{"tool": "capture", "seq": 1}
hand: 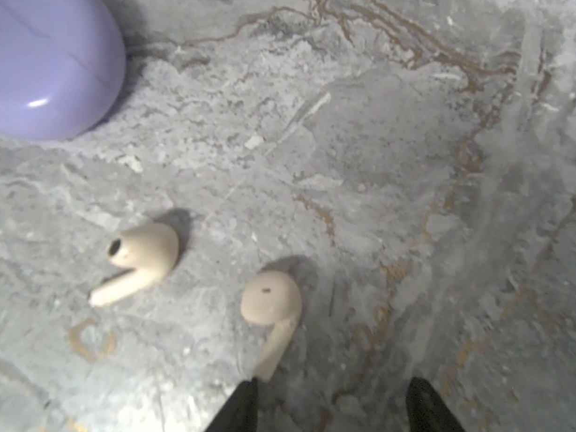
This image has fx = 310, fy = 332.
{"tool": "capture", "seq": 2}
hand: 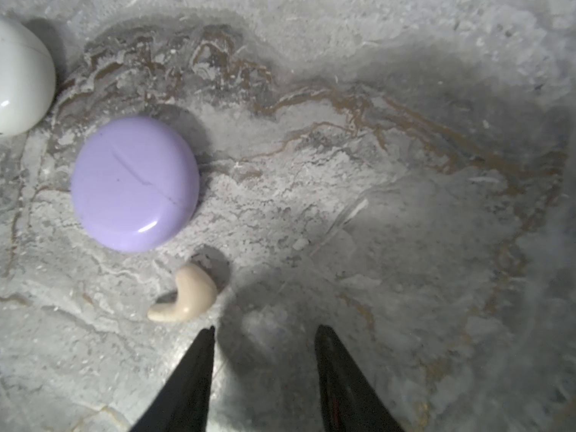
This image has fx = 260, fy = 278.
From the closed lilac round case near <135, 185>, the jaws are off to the right as seen in the photo.
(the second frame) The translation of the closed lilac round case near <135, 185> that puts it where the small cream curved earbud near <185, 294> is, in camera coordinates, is 16 millimeters to the right, 40 millimeters down and 7 millimeters forward.
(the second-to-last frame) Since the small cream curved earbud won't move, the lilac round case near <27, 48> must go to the right in the image to meet it.
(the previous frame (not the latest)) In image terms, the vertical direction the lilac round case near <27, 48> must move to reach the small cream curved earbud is down.
